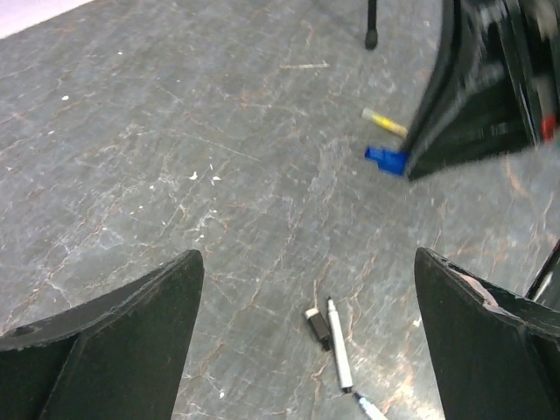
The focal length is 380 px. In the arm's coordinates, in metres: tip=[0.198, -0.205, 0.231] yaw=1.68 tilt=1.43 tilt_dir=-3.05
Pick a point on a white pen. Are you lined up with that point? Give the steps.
White pen: pixel (340, 354)
Where the gripper would land if lowered vertically: (294, 361)
Offset right in the image ≈ 0.042 m
Offset up in the image ≈ 0.004 m
Image right, in the arm's axes = (cos(yaw), sin(yaw)) = (cos(1.68), sin(1.68)) = (-0.109, 0.994)
Image up, in the arm's axes = (-sin(yaw), cos(yaw)) = (-0.994, -0.109)
Move = offset right × image right + offset up × image up = 0.042 × (-0.109, 0.994) + 0.004 × (-0.994, -0.109) = (-0.009, 0.041) m
New position = tip + move = (0.198, -0.205) + (-0.009, 0.041) = (0.189, -0.164) m
Distance to move = √((-0.009)² + 0.041²) = 0.042 m
Lined up (within 0.02 m)? 0.042 ≥ 0.02, so no
